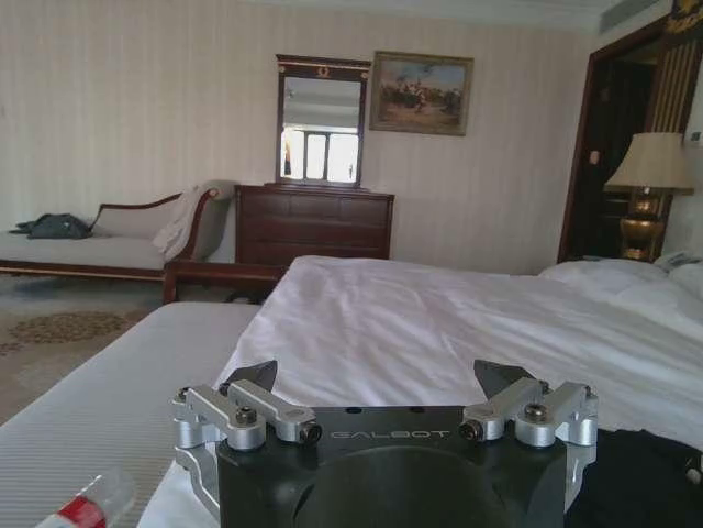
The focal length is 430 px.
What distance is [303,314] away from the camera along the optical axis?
104.8 cm

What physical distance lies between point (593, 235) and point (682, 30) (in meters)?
1.518

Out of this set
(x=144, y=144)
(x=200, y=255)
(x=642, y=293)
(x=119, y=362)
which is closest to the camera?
(x=119, y=362)

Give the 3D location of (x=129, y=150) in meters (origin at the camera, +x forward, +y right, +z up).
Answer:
(3.461, -1.794, 0.961)

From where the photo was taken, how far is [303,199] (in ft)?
10.345

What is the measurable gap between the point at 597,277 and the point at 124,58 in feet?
11.772

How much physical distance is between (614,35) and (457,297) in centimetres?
309.1

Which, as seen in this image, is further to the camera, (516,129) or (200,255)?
(516,129)

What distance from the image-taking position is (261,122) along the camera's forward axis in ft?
11.400

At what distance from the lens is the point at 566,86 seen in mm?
3527

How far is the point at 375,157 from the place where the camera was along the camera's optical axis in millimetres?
3573

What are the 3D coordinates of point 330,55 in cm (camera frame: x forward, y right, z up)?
(340.6, -17.8, 169.0)

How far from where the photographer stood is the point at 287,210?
124.46 inches

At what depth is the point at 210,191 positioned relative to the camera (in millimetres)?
2851

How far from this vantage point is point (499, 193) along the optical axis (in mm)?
3675

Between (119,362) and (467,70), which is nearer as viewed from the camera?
(119,362)

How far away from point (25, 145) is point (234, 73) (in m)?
1.757
